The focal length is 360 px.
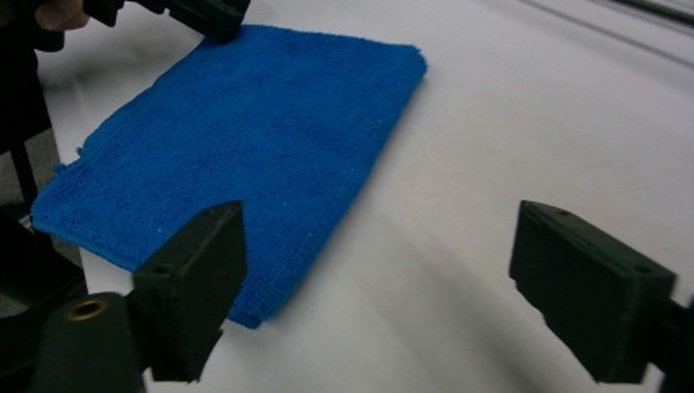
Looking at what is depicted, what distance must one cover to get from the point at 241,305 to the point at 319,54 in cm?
14.4

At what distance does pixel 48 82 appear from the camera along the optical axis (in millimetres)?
274

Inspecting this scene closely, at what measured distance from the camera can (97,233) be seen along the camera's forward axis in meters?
0.163

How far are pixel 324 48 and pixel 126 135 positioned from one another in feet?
0.403

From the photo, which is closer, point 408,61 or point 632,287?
point 632,287

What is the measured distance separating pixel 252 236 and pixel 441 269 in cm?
7.7

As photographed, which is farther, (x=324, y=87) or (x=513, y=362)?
(x=324, y=87)

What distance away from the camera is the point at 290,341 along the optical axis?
135 mm

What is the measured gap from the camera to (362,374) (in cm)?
12.4

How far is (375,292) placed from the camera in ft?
0.455

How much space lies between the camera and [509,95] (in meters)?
0.177

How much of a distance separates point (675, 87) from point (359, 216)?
0.155 m

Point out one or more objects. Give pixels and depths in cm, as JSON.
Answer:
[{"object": "cloth", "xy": [247, 138], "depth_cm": 18.1}]

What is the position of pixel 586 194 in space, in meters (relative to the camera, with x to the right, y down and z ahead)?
(0.097, -0.001, 0.142)

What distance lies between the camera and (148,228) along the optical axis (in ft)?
0.529

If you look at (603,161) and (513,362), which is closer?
(513,362)

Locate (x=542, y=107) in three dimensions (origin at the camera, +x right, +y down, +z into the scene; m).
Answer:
(0.094, -0.043, 0.169)

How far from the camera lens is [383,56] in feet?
0.632
